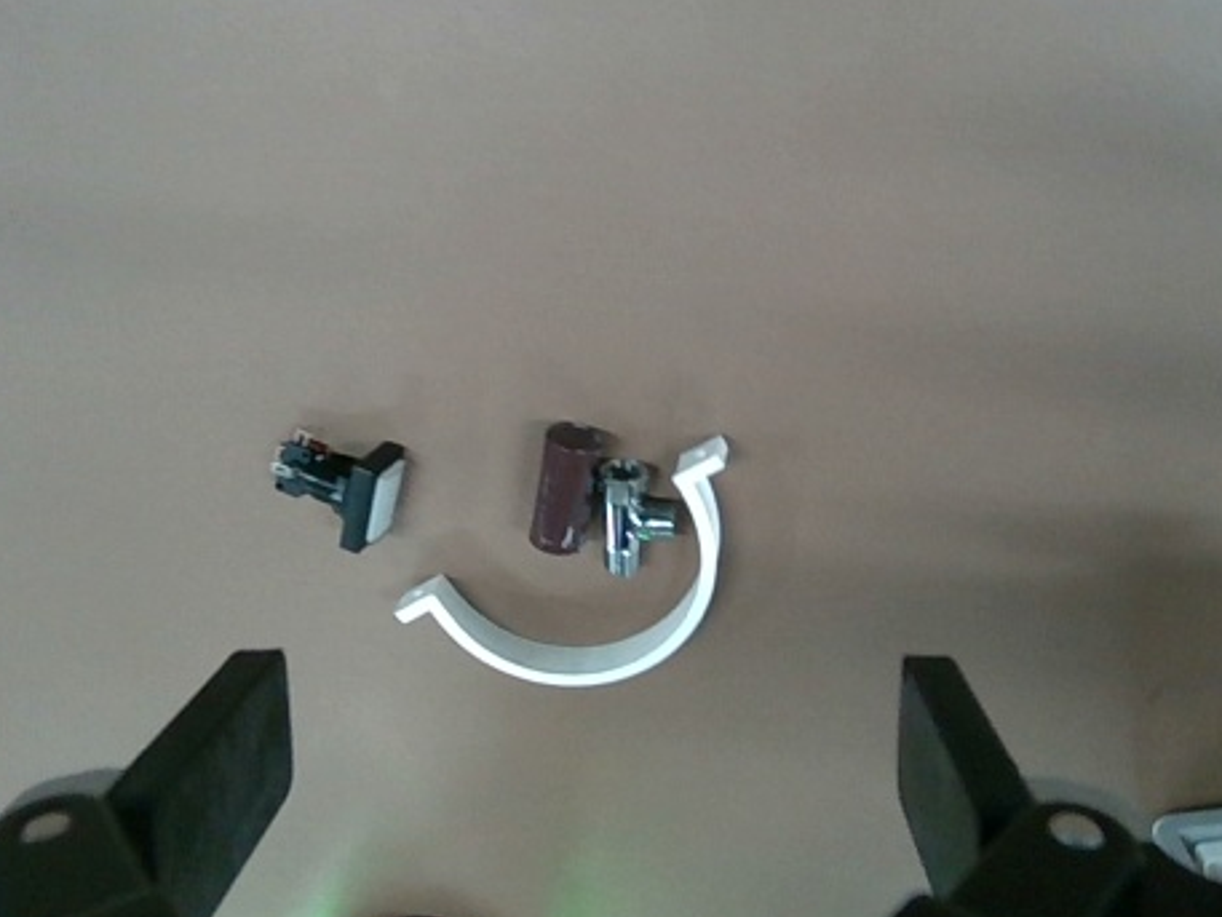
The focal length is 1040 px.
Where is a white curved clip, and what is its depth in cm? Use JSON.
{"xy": [546, 664], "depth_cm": 56.0}
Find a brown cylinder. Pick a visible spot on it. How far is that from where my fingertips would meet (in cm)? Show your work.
Where the fingertips would meet: at (593, 713), depth ≈ 16.4 cm
Brown cylinder: at (570, 445), depth ≈ 50.8 cm
Ahead = object depth - fingertip depth = 50.8 - 16.4 = 34.4 cm
Right of the fingertips ≈ -3.2 cm
Down from the fingertips ≈ -0.2 cm
Straight-line distance = √(ahead² + right² + down²) = √(34.4² + (-3.2)² + (-0.2)²) = 34.5 cm
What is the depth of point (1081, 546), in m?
0.52
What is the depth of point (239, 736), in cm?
13.3
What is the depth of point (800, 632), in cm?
55.1
